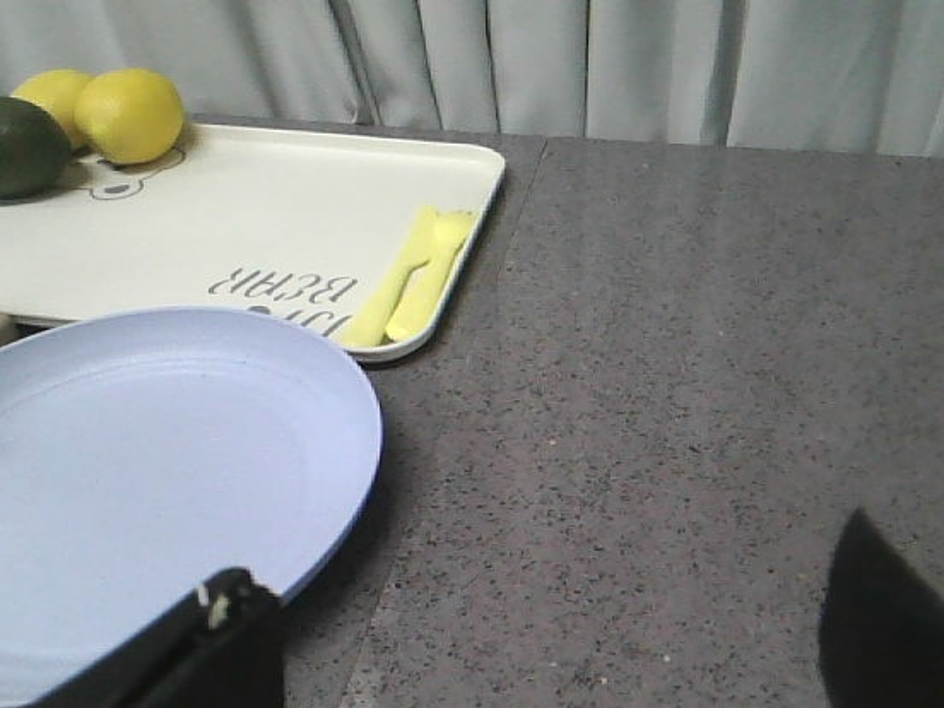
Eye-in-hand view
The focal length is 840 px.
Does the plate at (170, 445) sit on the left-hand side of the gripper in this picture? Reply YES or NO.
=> YES
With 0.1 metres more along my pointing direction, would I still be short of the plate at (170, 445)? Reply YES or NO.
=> YES
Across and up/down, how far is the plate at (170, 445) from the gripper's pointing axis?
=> 0.175 metres to the left / 0.095 metres down
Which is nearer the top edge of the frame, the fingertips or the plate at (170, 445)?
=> the plate at (170, 445)
